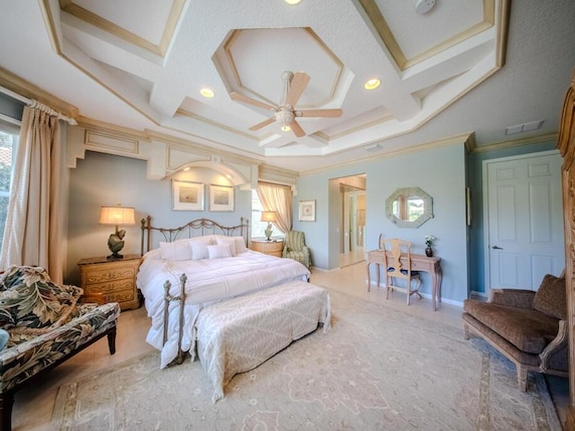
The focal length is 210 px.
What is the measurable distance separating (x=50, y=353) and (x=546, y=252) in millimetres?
6083

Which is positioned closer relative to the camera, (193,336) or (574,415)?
(574,415)

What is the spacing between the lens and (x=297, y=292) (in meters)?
2.56

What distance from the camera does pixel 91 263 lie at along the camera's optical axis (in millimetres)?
2750

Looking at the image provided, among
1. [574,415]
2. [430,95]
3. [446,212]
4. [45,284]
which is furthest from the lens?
[446,212]

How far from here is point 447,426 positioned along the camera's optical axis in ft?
4.77

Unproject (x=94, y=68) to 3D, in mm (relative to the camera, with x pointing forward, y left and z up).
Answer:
(2072, 2005, 1512)

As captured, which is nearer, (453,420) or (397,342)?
(453,420)

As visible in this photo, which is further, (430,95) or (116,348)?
(430,95)

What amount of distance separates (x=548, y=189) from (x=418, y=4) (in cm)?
371

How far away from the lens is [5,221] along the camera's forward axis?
6.92 feet

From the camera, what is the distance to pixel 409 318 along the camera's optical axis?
300 centimetres

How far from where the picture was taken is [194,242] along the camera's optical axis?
3.75m

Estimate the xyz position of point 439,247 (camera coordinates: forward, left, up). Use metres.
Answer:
(3.75, -2.65, -0.56)

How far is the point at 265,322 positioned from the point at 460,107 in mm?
3478

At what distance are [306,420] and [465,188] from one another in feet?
13.0

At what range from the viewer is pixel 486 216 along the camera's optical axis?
12.7ft

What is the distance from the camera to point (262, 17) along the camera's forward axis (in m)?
1.57

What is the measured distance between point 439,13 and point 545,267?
13.3ft

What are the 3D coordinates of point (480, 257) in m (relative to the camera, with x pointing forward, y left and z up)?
(4.00, -3.57, -0.78)

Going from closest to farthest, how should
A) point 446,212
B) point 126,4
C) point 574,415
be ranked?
point 574,415
point 126,4
point 446,212

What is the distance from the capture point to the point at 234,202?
4878 millimetres

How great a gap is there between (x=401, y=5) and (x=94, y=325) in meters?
3.72
